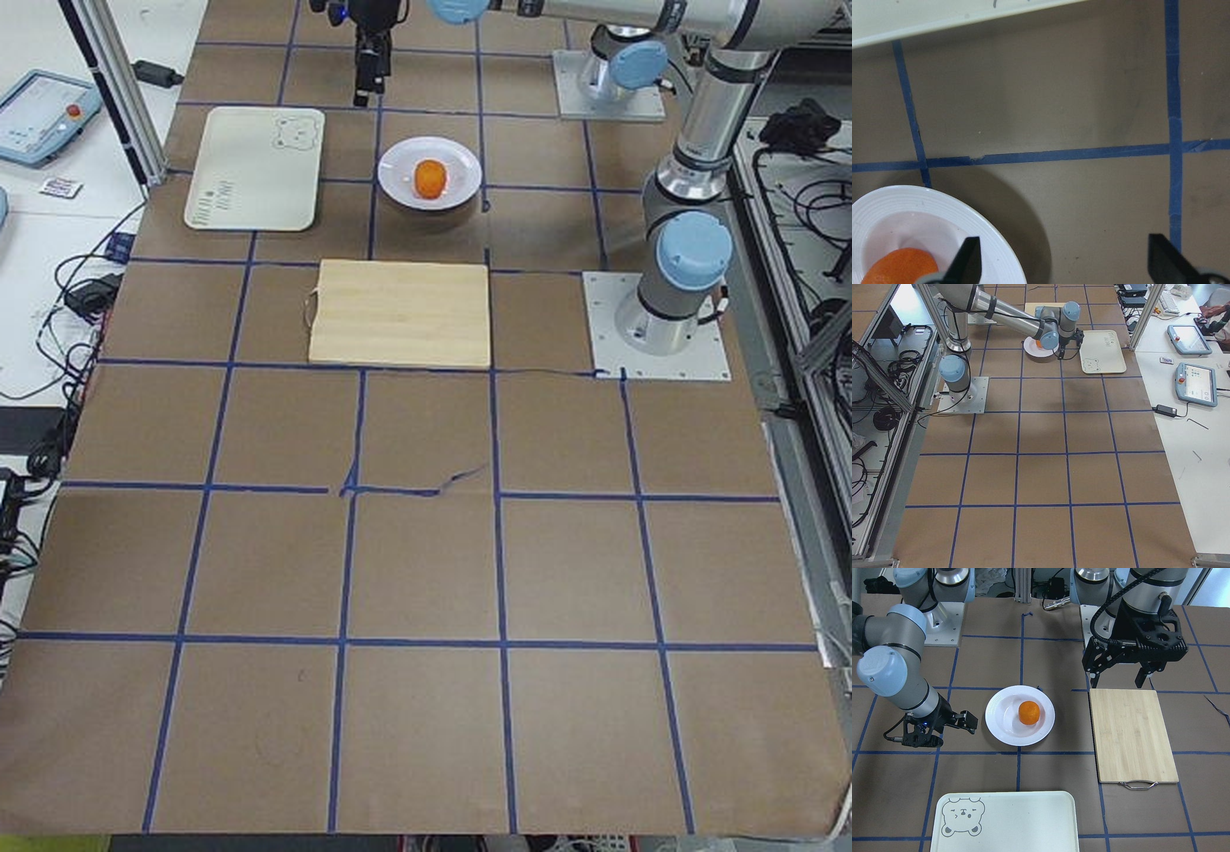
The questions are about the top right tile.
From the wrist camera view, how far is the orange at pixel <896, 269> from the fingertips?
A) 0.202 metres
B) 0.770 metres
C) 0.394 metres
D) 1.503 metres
A
